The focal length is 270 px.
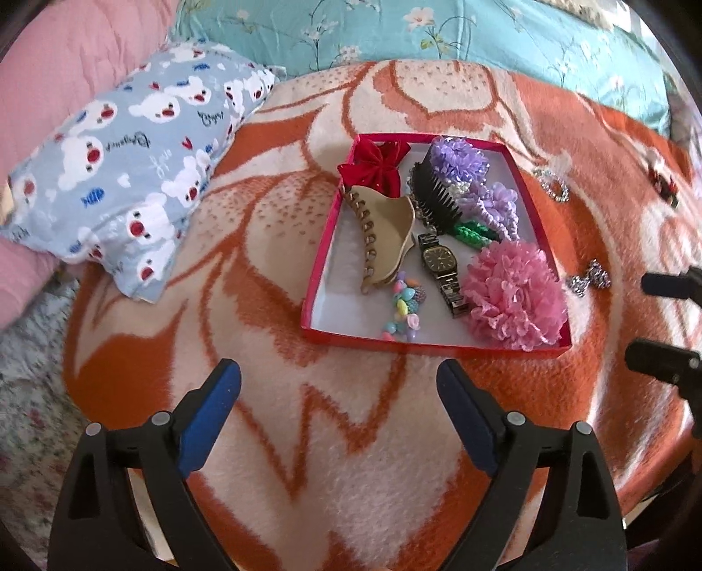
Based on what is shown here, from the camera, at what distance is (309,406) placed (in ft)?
0.548

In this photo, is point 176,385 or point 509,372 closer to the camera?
point 509,372

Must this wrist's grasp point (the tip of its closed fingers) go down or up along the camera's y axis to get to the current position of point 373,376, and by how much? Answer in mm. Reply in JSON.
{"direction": "down", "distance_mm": 28}

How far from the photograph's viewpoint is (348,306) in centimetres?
22.5

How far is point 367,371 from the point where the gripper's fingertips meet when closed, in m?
0.064

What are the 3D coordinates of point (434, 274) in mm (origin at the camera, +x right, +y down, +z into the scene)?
(81, -11, 217)

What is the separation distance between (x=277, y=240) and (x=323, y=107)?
0.305 meters

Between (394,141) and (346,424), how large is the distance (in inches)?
13.15

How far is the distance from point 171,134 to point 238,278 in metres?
0.228

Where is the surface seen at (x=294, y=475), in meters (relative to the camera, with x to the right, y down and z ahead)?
(-0.029, 0.124, 0.145)

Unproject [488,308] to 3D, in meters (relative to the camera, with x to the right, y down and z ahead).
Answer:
(0.106, 0.015, 0.169)

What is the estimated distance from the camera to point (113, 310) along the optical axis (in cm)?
27.2

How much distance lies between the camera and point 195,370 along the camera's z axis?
0.719ft

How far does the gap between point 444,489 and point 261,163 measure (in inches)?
17.35

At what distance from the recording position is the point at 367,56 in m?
0.413

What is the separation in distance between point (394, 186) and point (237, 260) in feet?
0.610

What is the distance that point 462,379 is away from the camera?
9.2cm

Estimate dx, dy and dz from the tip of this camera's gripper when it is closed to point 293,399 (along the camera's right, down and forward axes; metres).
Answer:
(-0.030, 0.043, 0.044)

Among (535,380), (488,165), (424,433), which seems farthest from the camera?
(488,165)

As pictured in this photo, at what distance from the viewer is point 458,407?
8.7cm

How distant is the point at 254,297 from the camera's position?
241 millimetres

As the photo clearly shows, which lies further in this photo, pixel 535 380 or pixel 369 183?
pixel 369 183

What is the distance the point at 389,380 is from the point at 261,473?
0.380ft

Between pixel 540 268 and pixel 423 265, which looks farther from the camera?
pixel 423 265

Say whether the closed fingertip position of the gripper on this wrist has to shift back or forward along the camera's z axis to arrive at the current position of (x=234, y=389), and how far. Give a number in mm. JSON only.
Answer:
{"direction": "back", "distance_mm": 26}

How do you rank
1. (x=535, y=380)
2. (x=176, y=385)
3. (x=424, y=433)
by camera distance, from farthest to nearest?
(x=176, y=385) > (x=535, y=380) > (x=424, y=433)

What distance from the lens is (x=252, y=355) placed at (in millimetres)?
206
